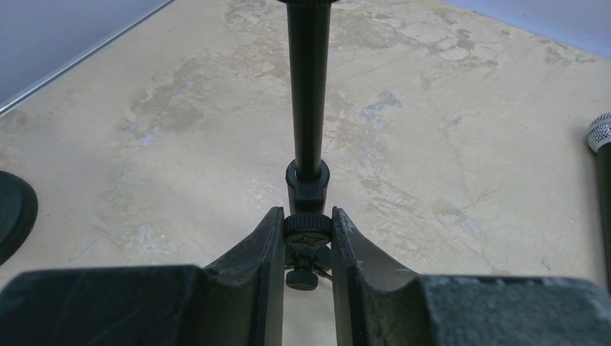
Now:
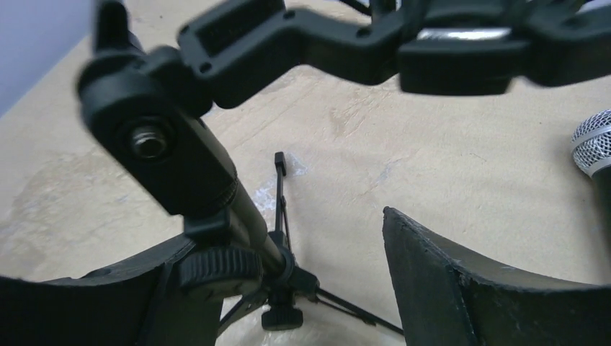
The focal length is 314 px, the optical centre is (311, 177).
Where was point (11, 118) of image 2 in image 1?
[164, 16]
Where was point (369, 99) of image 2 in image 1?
[450, 71]
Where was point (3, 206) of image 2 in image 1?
[166, 76]
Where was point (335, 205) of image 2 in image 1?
[421, 131]
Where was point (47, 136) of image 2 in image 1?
[196, 35]
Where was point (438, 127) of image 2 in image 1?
[497, 101]
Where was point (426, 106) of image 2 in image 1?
[490, 86]
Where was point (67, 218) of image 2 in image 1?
[217, 94]
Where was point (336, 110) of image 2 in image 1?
[425, 73]
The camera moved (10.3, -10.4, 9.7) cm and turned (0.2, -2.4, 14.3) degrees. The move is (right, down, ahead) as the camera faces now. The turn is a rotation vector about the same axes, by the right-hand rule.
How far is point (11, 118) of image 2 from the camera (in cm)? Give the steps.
In image 1: (164, 16)
Lens distortion: small
With the camera's turn undone = (164, 16) rotated by (-0.2, 2.4, -14.3) degrees = (146, 59)
Parallax in x = 146 − 11 = 135 px
Pixels from centre = 146 − 311 = -165 px
Depth = (focal length × move right − pixels from centre × move ahead) ÷ parallax = (314 × 10.3 − (-165) × 9.7) ÷ 135 = (3234.2 − (-1600.5)) ÷ 135 = 4834.7 ÷ 135 = 35.8 cm
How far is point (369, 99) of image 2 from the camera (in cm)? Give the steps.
In image 1: (450, 71)
Lens distortion: small
With the camera's turn undone = (450, 71) rotated by (-0.2, 2.4, -14.3) degrees = (435, 37)
Parallax in x = 435 − 369 = 66 px
Pixels from centre = 435 − 311 = 124 px
Depth = (focal length × move right − pixels from centre × move ahead) ÷ parallax = (314 × 10.3 − 124 × 9.7) ÷ 66 = (3234.2 − 1202.8) ÷ 66 = 2031.4 ÷ 66 = 30.8 cm
